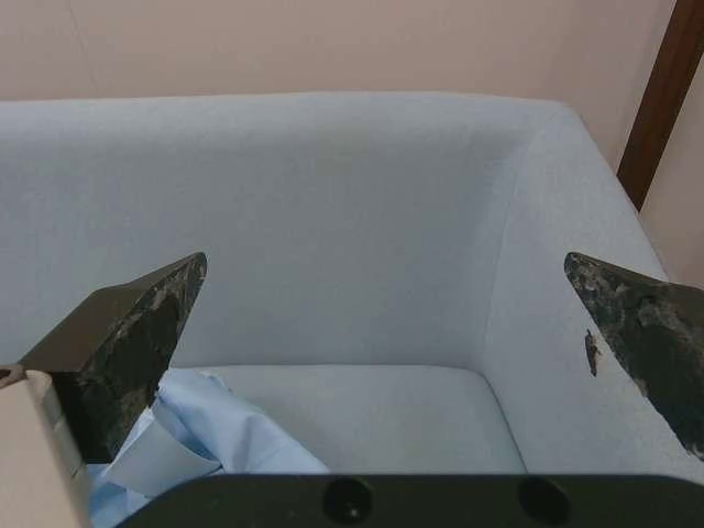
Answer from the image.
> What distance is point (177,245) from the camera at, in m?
0.481
